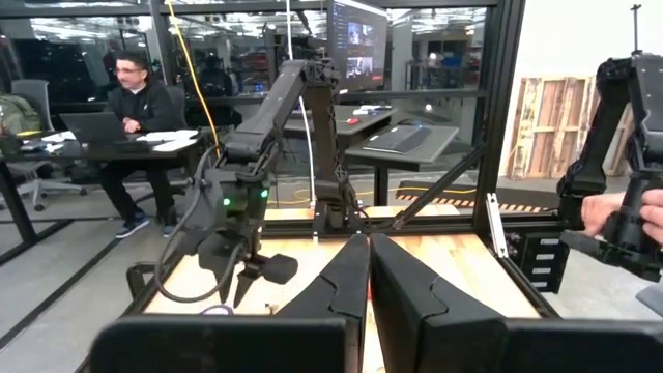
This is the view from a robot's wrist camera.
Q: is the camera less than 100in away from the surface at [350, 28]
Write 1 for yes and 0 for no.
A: 1
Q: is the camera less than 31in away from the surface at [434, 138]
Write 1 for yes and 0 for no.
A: 0
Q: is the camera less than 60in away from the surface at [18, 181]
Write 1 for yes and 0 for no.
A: 0
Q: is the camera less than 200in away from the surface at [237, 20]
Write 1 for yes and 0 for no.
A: 1
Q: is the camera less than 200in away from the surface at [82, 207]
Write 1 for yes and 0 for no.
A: 1
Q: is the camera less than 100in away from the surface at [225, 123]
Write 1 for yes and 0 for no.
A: 0
